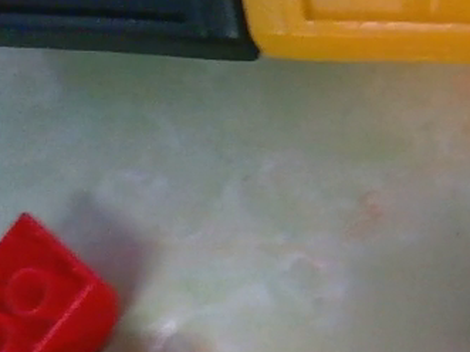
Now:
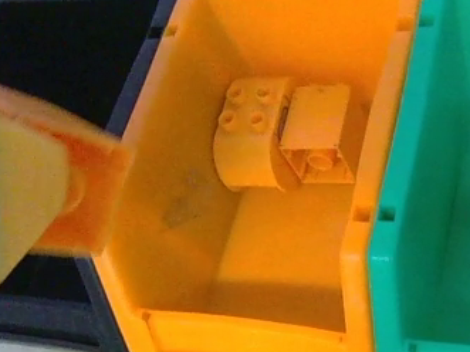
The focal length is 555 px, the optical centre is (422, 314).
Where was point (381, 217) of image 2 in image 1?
out of view
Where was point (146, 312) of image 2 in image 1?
out of view
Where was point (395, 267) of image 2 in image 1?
out of view
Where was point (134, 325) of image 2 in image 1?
out of view
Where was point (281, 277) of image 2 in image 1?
out of view
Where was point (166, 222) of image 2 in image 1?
out of view
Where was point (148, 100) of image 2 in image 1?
out of view
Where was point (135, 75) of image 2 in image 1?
out of view
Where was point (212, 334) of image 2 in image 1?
out of view
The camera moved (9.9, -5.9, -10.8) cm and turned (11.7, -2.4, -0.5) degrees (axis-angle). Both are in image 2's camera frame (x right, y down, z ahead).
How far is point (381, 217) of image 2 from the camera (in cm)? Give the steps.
In image 1: out of view, so can't triangulate
Depth by eye ≈ 19.9 cm
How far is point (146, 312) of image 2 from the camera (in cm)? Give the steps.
In image 1: out of view, so can't triangulate
Depth by eye ≈ 24.2 cm
